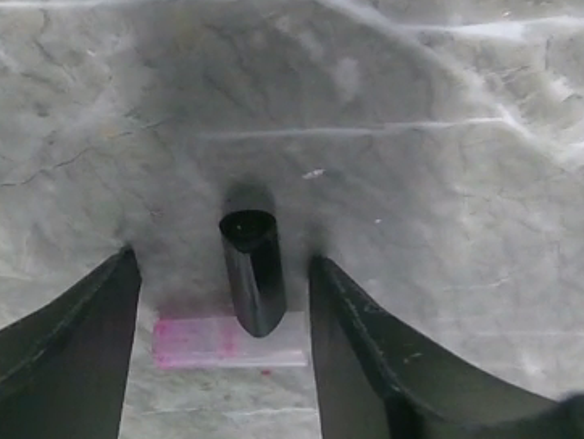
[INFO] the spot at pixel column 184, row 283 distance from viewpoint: 15 cm
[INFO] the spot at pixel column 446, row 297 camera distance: 16 cm
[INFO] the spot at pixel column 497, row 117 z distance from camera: 12 cm
